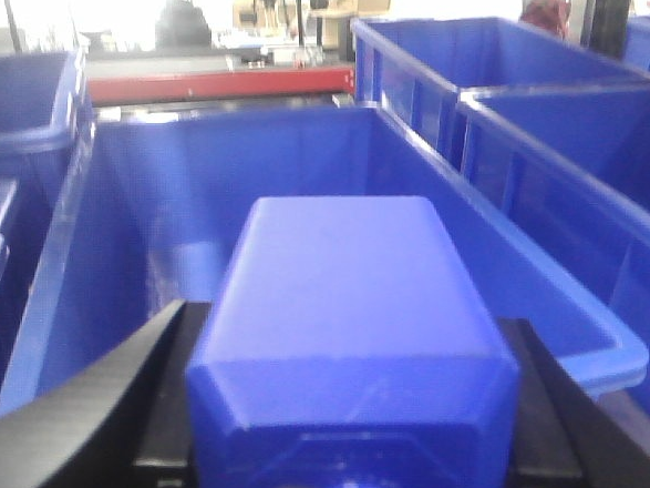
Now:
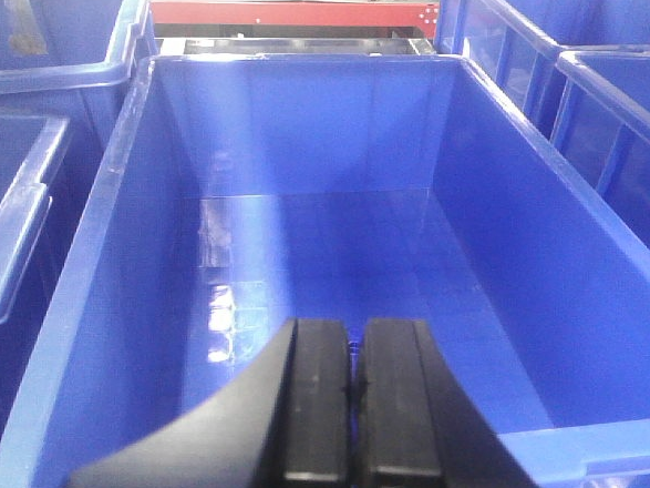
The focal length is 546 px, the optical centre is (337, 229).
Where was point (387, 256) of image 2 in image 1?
hidden
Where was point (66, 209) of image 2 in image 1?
[21, 260]
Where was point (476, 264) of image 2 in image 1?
hidden
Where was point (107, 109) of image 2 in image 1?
[54, 170]
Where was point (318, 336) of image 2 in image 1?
moved
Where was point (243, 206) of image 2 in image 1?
[188, 255]
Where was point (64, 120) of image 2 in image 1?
[14, 181]
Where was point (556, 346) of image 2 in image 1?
hidden
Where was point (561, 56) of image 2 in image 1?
[460, 98]
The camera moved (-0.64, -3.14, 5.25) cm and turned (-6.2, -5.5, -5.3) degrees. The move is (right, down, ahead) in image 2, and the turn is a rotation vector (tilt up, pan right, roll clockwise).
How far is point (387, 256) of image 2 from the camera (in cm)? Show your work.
In image 1: hidden, so can't triangulate
Depth ~ 59.1 cm
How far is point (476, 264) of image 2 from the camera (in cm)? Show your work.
In image 1: hidden, so can't triangulate
Depth ~ 56.8 cm
